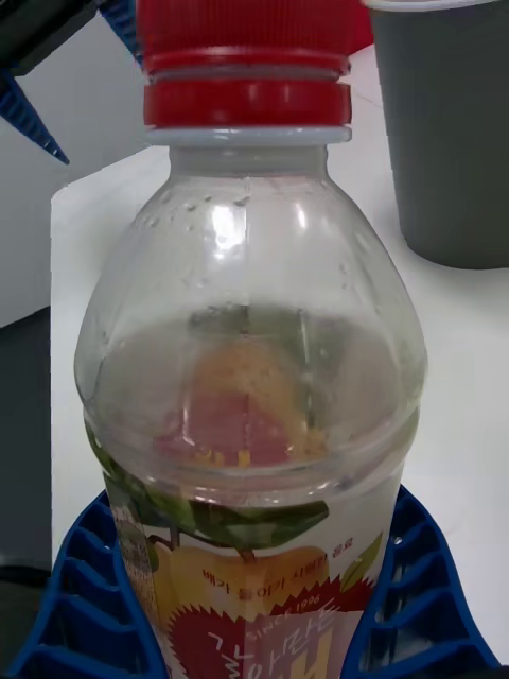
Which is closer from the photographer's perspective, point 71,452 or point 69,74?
point 71,452

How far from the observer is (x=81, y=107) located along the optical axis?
1241 millimetres

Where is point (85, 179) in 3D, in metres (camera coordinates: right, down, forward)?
(-0.324, -0.320, 0.813)

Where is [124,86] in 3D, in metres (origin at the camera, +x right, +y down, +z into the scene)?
(-0.374, -0.764, 1.229)

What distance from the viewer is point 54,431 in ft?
1.354

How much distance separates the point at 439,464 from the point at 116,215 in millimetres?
593

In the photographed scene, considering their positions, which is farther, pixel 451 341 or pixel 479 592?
pixel 451 341

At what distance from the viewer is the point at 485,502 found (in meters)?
0.271

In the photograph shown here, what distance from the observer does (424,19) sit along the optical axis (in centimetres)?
25.9

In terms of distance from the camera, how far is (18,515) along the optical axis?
3.780 feet

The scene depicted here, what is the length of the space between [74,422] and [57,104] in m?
1.200

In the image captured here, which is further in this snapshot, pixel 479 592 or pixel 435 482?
pixel 435 482

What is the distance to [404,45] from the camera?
0.282 meters

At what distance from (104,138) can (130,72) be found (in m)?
0.213

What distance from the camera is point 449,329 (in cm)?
36.8

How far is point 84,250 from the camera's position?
0.627m

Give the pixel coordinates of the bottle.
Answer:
[249,403]

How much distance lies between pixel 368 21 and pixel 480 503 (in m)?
0.941
